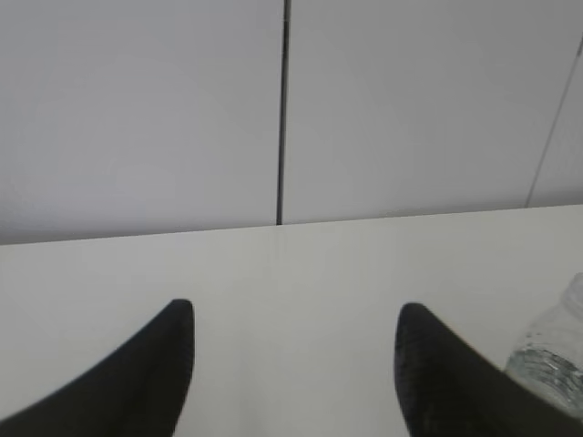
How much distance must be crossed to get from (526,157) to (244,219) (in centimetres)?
42.3

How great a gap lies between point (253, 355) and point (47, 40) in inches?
15.42

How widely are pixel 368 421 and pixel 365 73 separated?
38.6 cm

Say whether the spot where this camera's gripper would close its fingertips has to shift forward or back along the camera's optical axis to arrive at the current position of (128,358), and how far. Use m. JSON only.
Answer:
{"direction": "back", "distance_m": 0.034}

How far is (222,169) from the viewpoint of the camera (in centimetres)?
59.0

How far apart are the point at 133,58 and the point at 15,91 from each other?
13.4cm

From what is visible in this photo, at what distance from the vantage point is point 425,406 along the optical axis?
0.321 ft

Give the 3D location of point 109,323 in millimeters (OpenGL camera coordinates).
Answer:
(-189, -125, -468)

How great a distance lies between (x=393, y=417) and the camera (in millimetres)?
382

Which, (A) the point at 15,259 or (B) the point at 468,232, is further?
(B) the point at 468,232

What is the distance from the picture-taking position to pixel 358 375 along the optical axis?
41.8cm

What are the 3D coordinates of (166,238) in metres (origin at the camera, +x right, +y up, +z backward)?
(-0.168, -0.048, -0.603)

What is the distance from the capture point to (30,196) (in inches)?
22.29

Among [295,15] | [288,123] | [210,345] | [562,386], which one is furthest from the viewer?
[288,123]

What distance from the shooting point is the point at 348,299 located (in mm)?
509

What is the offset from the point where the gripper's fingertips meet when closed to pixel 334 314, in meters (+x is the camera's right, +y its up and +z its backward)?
(0.045, -0.089, -0.366)

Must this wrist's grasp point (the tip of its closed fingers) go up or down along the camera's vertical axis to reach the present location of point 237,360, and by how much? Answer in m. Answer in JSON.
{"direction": "down", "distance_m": 0.118}

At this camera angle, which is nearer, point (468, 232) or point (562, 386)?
point (562, 386)

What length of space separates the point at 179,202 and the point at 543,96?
514 mm

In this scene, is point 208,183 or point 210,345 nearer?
point 210,345

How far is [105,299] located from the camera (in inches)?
19.65

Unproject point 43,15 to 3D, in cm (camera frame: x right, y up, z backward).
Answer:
(-25.6, 19.4, -46.7)

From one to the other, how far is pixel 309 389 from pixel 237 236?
25.9 cm

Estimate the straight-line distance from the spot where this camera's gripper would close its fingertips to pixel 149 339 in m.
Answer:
0.04

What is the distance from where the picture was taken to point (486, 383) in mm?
81

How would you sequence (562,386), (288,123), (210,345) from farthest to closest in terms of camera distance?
(288,123), (210,345), (562,386)

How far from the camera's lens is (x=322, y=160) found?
606 millimetres
